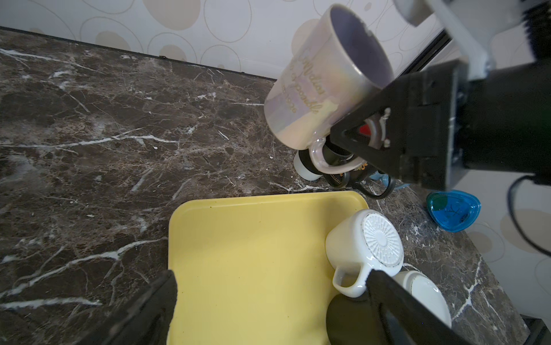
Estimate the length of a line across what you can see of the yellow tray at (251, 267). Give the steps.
Real span ≈ 24.8 cm
Edges: (168, 268), (332, 268)
Span in pixels = 332 - 168 = 164 px
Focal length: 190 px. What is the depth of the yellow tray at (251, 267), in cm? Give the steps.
Depth = focal length * real span / span in pixels = 190 * 24.8 / 164 = 28.7 cm
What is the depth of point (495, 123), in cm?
10.3
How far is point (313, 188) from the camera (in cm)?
40.4
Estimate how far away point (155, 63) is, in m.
0.41
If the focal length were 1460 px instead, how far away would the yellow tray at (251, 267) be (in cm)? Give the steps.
Depth = focal length * real span / span in pixels = 1460 * 24.8 / 164 = 220.8 cm
